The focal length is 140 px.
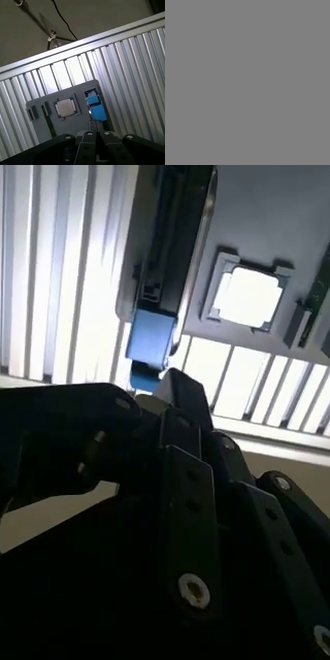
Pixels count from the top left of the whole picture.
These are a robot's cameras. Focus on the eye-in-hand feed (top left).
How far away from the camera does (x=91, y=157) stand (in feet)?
0.252

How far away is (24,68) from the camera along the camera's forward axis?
1.218ft

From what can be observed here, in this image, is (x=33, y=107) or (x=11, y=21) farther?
(x=11, y=21)

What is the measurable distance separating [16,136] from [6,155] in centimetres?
6.2

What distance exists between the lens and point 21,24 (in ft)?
3.874

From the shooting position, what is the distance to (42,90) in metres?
0.372

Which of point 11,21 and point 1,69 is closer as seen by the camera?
point 1,69

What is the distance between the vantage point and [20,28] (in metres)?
1.182

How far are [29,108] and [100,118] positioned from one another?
0.210 meters

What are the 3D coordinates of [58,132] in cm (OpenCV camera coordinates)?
(-6.5, 13.5, 36.6)

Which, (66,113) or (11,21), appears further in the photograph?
(11,21)

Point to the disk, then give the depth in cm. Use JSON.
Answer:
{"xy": [96, 105], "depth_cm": 21.5}

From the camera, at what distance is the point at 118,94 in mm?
369

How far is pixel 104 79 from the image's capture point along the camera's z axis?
0.369 m

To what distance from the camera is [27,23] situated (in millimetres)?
1179

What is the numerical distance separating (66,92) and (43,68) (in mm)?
91

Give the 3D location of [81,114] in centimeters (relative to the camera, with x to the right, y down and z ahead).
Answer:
(-0.1, 8.6, 36.4)

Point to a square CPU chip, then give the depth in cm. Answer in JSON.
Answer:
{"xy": [66, 107], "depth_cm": 35.2}

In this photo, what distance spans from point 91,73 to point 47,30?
36.99 inches
